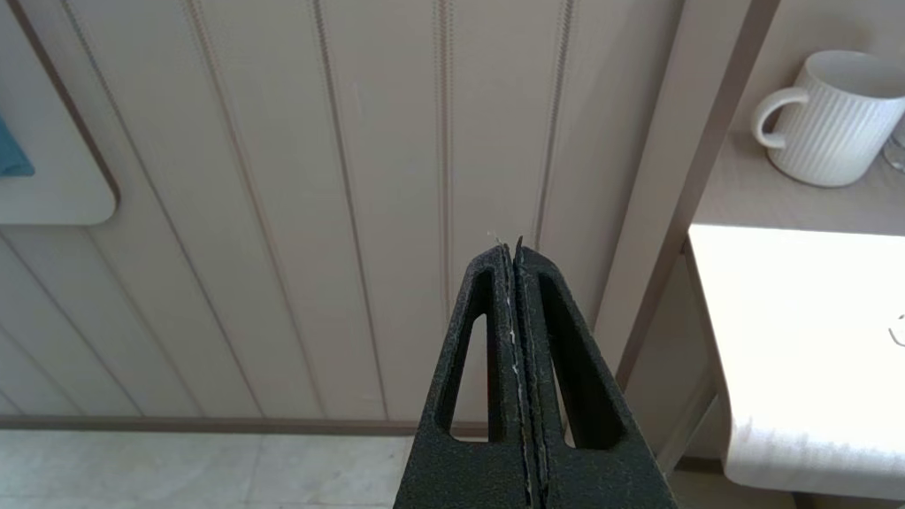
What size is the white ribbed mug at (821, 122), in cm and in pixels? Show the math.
True size ~ 12.6 cm
Edges: (788, 174), (866, 54)
Size in pixels = sqrt((866 - 788)**2 + (174 - 54)**2) = 143 px
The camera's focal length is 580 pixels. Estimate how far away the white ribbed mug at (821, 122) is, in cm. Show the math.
Distance = focal length * true size / size in pixels = 580 * 12.6 / 143 = 51.1 cm
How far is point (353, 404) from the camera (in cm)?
105.6
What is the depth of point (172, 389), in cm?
104.2
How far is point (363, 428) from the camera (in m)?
1.11
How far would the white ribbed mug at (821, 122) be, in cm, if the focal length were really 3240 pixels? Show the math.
Distance = focal length * true size / size in pixels = 3240 * 12.6 / 143 = 285.5 cm
